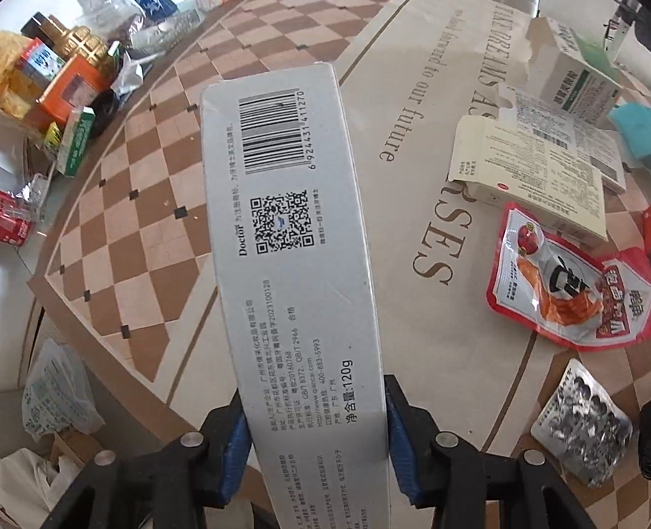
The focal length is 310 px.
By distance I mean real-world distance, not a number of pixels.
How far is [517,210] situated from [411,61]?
6.96 inches

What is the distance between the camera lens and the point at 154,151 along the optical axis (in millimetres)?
271

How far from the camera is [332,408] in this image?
0.091m

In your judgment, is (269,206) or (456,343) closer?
(269,206)

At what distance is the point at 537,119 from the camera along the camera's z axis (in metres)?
0.208

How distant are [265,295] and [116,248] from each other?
24.2cm

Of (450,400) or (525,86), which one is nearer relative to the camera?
(450,400)

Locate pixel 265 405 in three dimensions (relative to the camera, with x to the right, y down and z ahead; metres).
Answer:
(-0.020, 0.045, 0.090)

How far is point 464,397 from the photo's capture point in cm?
16.6

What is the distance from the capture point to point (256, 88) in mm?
94

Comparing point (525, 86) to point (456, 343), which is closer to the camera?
point (456, 343)

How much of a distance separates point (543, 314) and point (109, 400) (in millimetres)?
768

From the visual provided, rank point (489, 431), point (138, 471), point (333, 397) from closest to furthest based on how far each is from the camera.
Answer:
point (138, 471)
point (333, 397)
point (489, 431)

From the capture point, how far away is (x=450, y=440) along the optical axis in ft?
0.234

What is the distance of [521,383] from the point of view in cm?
16.1

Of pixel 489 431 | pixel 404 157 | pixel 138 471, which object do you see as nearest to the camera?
pixel 138 471

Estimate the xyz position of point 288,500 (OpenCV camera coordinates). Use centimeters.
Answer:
(-1.4, 8.8, 8.9)

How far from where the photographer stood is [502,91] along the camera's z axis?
22.1cm

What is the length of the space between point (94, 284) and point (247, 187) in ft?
0.836

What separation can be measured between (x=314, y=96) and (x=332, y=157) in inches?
0.98

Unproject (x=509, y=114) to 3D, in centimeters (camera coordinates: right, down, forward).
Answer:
(16.1, -13.9, 21.2)

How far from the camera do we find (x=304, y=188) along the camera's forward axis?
0.308 ft

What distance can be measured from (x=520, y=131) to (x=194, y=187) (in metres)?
0.286
